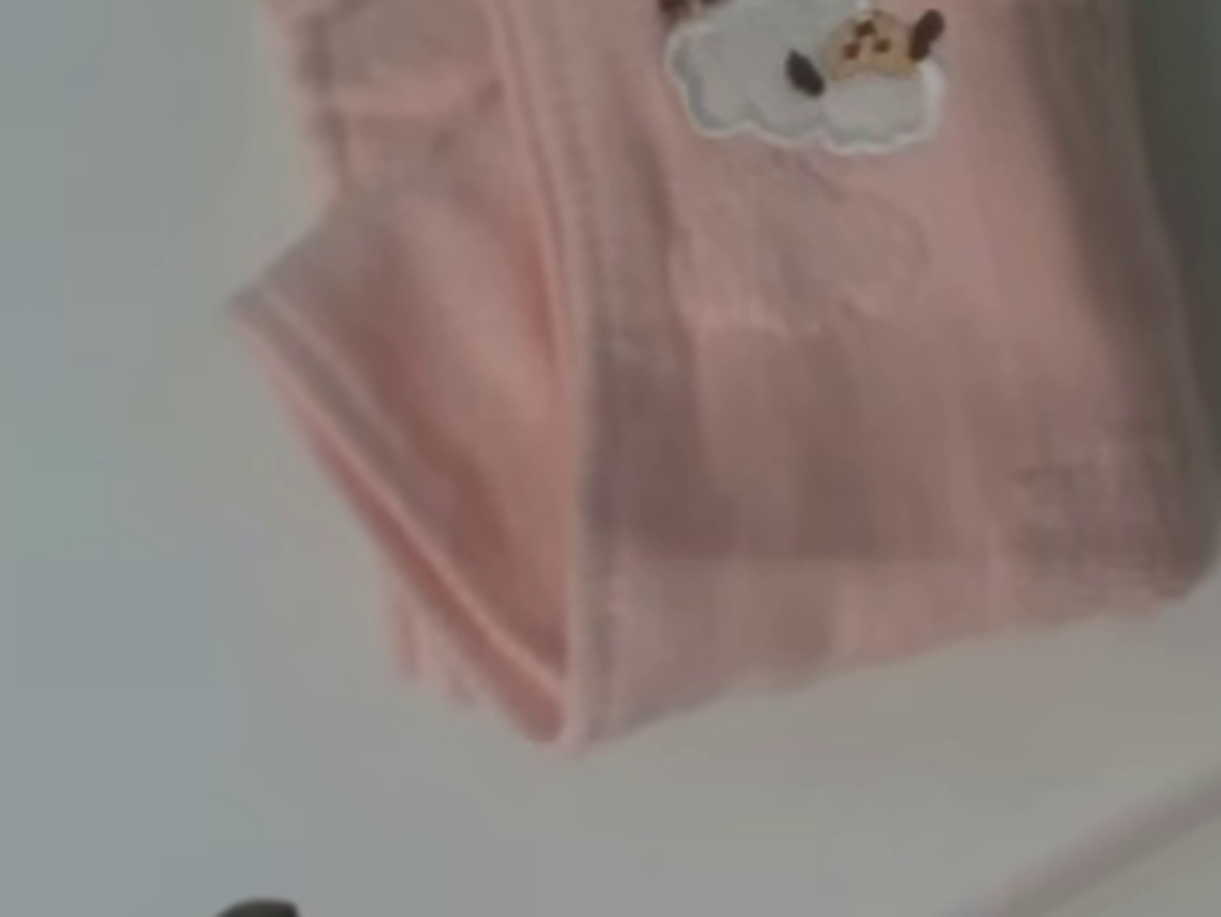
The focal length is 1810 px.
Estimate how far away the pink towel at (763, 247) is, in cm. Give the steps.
Real size ≈ 12.7 cm
Endpoints: (248, 329), (1148, 187)
Size in the image = √((1148 - 248)² + (329 - 187)²) = 911 px
Depth = focal length · real size / size in the image = 1810 · 12.7 / 911 = 25.2 cm
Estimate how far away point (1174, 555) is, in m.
0.244
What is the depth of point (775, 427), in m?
0.239
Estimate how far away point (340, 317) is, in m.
0.254
